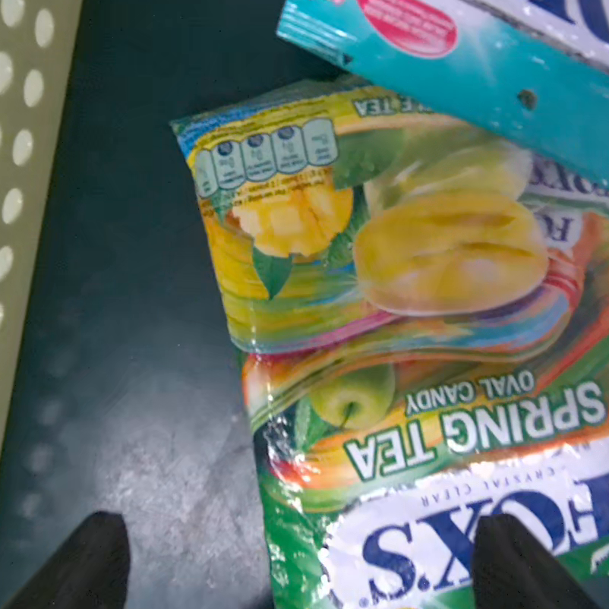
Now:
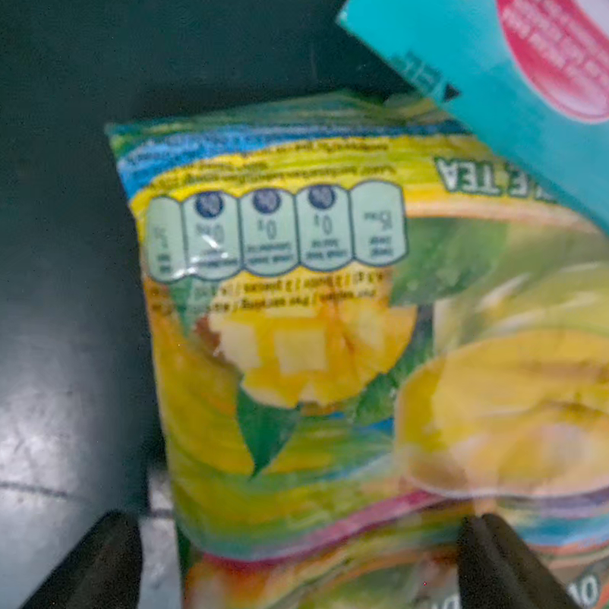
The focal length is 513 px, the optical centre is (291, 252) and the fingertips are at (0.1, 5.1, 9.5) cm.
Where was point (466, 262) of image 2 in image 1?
[378, 155]
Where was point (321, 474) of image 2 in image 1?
[312, 300]
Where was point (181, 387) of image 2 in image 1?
[223, 255]
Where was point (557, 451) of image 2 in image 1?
[475, 277]
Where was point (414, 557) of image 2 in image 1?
[388, 359]
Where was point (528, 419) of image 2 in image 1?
[447, 256]
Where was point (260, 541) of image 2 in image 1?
[279, 341]
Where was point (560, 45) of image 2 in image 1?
[403, 18]
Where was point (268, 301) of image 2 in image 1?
[262, 195]
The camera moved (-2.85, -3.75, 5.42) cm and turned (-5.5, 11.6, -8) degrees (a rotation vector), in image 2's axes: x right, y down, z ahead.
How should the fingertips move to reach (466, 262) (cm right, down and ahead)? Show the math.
Same point in image 1: (378, 155)
Lens distortion: small
Without the rotation = (378, 155) rotated by (5.5, -11.6, 8) degrees = (290, 111)
Disparity in x = 290 - 466 = -176 px
Pixels from centre = 290 - 291 = -1 px
Depth = (focal length * move right - pixels from centre * move ahead) / disparity = (513 * (-2.85) - (-1) * 5.42) / (-176) = (-1462.05 - (-5.42)) / (-176) = -1456.63 / (-176) = 8.3 cm
Right of the camera = (x - centre x) * depth / focal length = (466 - 291) * 8.3 / 513 = 2.8 cm
Down from the camera = (y - centre y) * depth / focal length = (262 - 252) * 8.3 / 513 = 0.2 cm
From the fingertips = (right, down, depth) - fingertips = (2.8, 0.2, 8.3) - (0.1, 5.1, 9.5) = (2.7, -4.9, -1.2) cm
Would closing now pinch that exact spot? no
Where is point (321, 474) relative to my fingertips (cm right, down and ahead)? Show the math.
Same point in image 1: (312, 300)
Lens distortion: small
Without the rotation = (312, 300) rotated by (5.5, -11.6, 8) degrees = (204, 246)
Disparity in y = 246 - 474 = -228 px
Pixels from centre = 246 - 252 = -6 px
Depth = (focal length * move down - pixels from centre * move ahead) / disparity = (513 * (-3.75) - (-6) * 5.42) / (-228) = (-1923.75 - (-32.52)) / (-228) = -1891.23 / (-228) = 8.3 cm
Right of the camera ~ 0.5 cm
Down from the camera ~ 3.4 cm
From the fingertips = (right, down, depth) - fingertips = (0.5, 3.4, 8.3) - (0.1, 5.1, 9.5) = (0.4, -1.7, -1.2) cm
Would closing now pinch that exact spot? no
